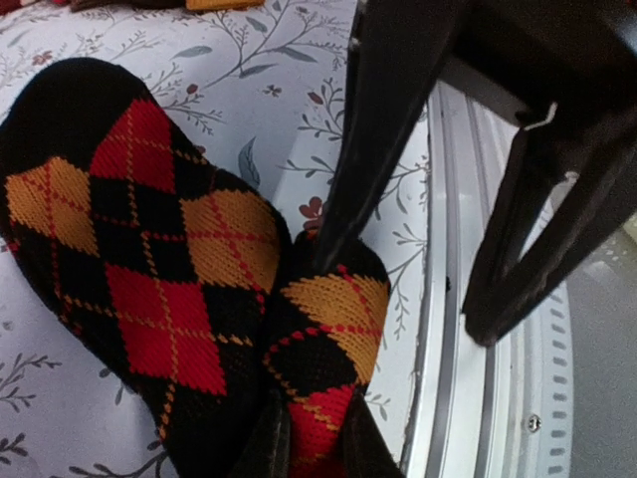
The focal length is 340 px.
For this image, is the spot at [506, 276] less than 40 millimetres away from the camera? no
Which is further into the scene, the spot at [600, 305] or the spot at [61, 25]? Answer in a sentence. Ranking the spot at [600, 305] and the spot at [61, 25] by depth, the farther comes out as the spot at [600, 305].
How far away does the spot at [191, 87] sit from the point where this was shot? Answer in a sentence. The distance from the camera to the spot at [191, 87] is 158 millimetres.
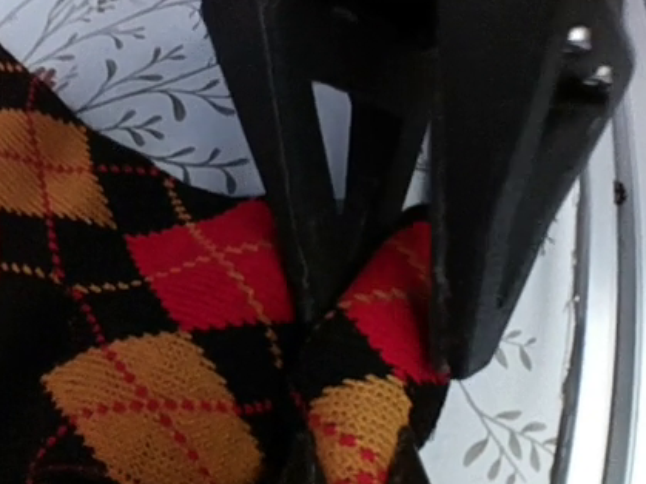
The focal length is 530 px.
For this image, is the spot at [475, 307] less than 200 millimetres away from the camera? yes
Which is further into the scene, the spot at [199, 76] or the spot at [188, 275]? Answer in a sentence. Ranking the spot at [199, 76] and the spot at [188, 275] by depth, the farther comes out as the spot at [199, 76].
How far away does the spot at [105, 401] sit from the point where this was shot? Answer in a sentence. The distance from the camera to the spot at [105, 401] is 99 millimetres.
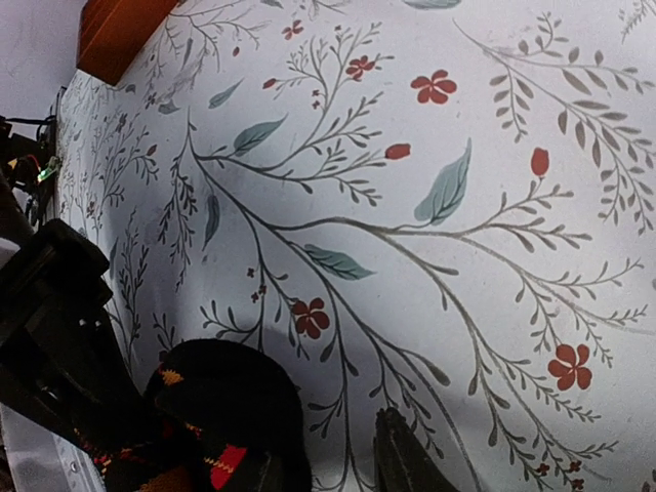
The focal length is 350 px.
For this image, is the spot at [321, 196] less than 95 millimetres away from the camera? no
Which is further into the scene, the spot at [92, 196] or the spot at [353, 249]? Answer in a sentence. Ranking the spot at [92, 196] and the spot at [353, 249] by depth, the farther comes out as the spot at [92, 196].
How far away does the spot at [281, 360] sit from the point where this was shot? Answer in a sentence. The distance from the camera to the spot at [281, 360] is 126 millimetres.
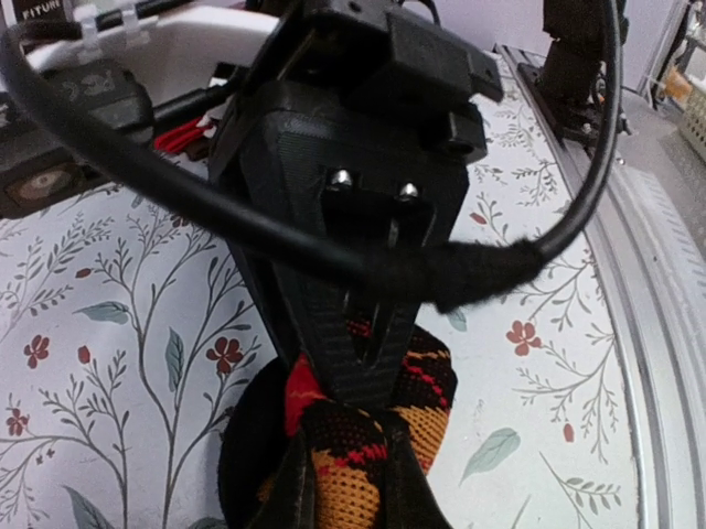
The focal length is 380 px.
For this image, is the spot at [87, 239] less than 360 millimetres away from the camera? yes
Which is further into the scene, the spot at [62, 211] or the spot at [107, 273]? Answer in a sentence. Ranking the spot at [62, 211] and the spot at [107, 273] by depth, the farther comes out as the spot at [62, 211].
How far away does the spot at [23, 260] sit from the point where this was shot? Answer in a sentence. The distance from the camera to the spot at [23, 260] is 162 millimetres.
